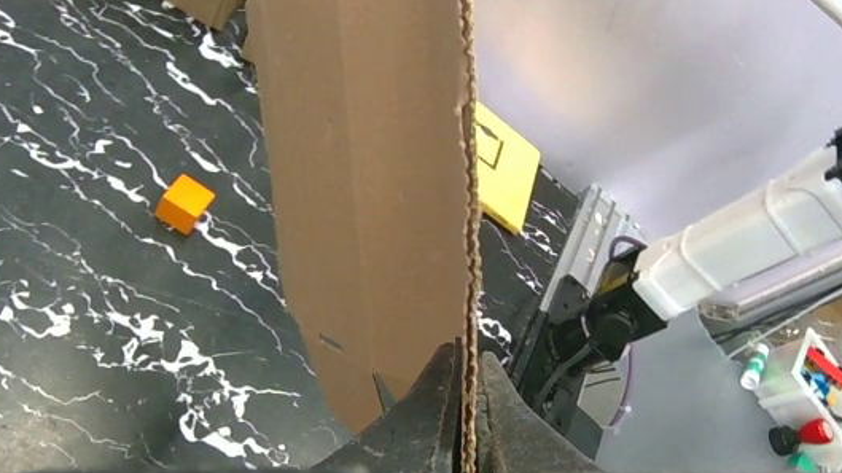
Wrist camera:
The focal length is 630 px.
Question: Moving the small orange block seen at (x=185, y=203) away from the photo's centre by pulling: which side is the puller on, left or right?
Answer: left

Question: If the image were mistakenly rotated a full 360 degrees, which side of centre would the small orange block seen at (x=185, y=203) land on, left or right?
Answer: left

